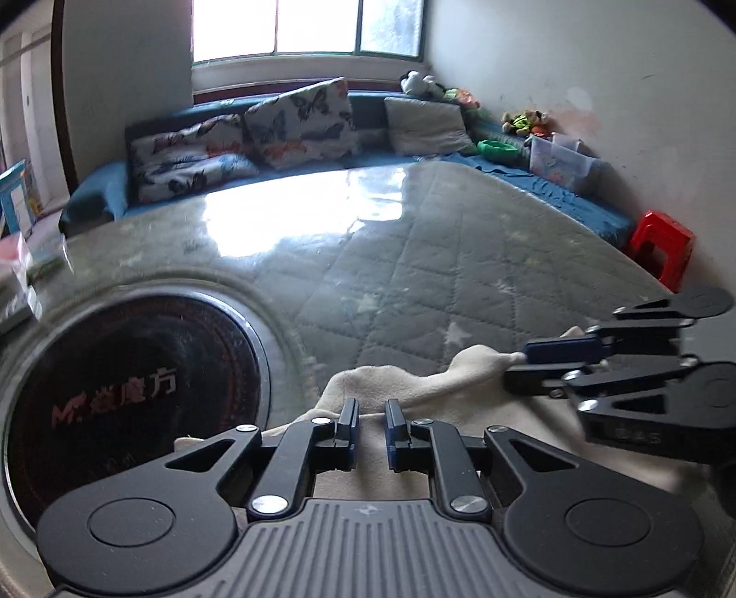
pixel (547, 420) compared to pixel (477, 331), nearer: pixel (547, 420)
pixel (534, 209) depth value: 18.7in
proximity winner pixel (151, 199) vs pixel (419, 347): pixel (419, 347)
distance from camera to pixel (264, 158): 63.9in
range to pixel (300, 103): 61.8in
